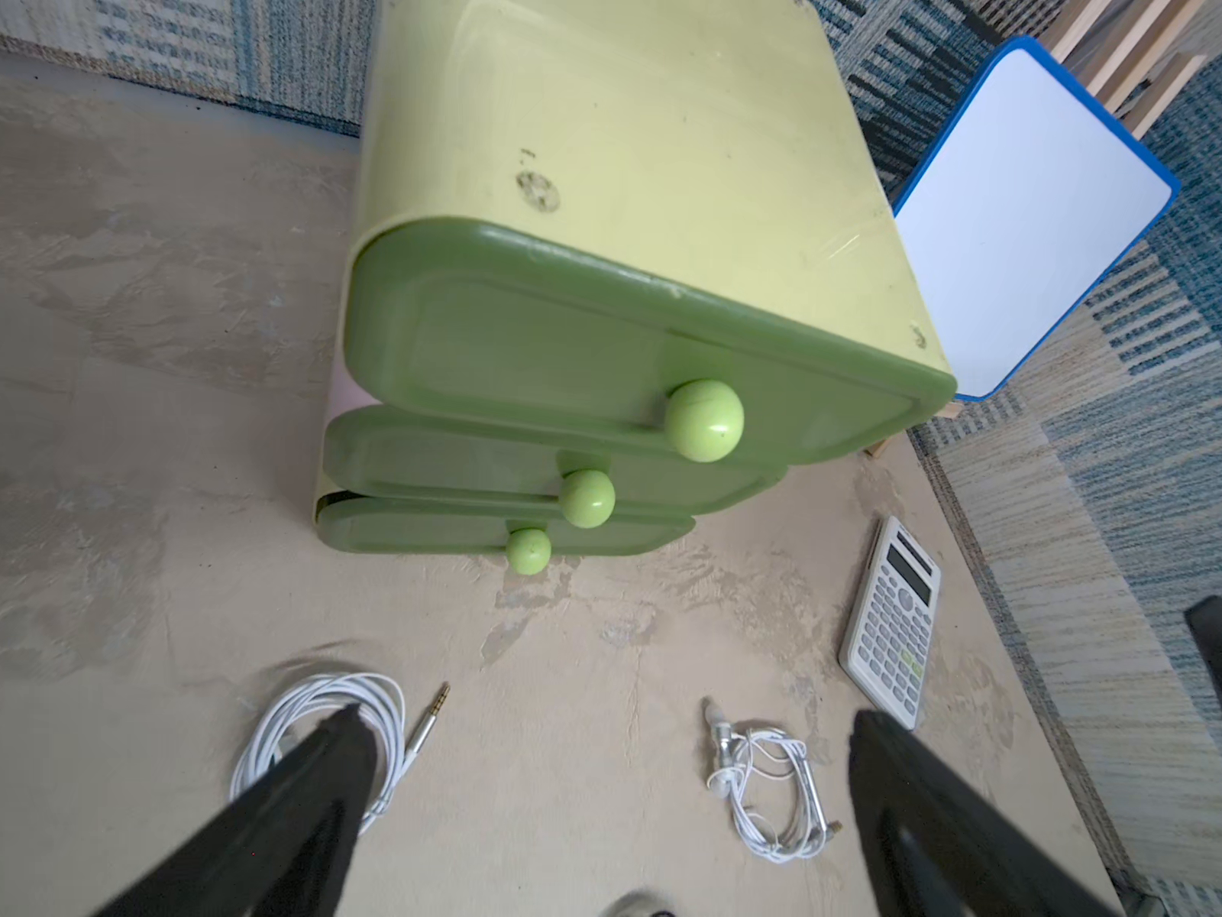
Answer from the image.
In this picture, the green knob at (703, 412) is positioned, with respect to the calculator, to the left.
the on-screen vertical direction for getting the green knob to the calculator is down
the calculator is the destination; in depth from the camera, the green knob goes farther
